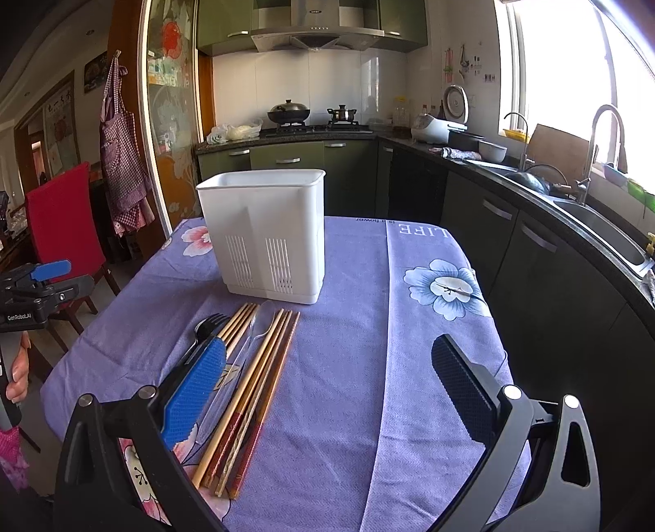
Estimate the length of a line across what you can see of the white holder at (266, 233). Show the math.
Physical size ~ 16.4 cm
Opposite edges: (260, 169), (260, 297)
Size in pixels = 297 - 169 = 128 px
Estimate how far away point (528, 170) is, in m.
0.799
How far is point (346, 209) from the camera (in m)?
1.858
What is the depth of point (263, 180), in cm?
28.8
